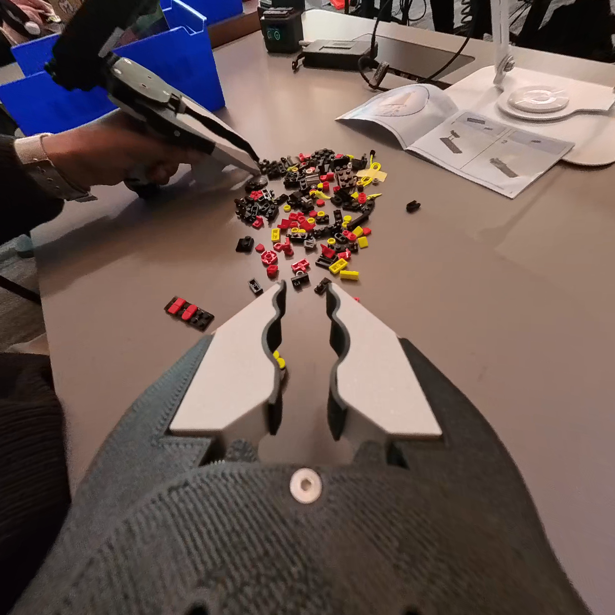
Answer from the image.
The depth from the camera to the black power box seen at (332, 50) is 0.458 m.
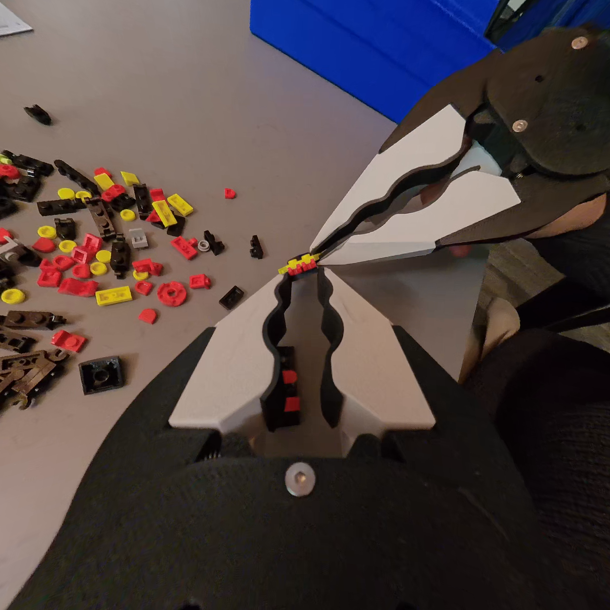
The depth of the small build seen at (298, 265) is 0.153 m.
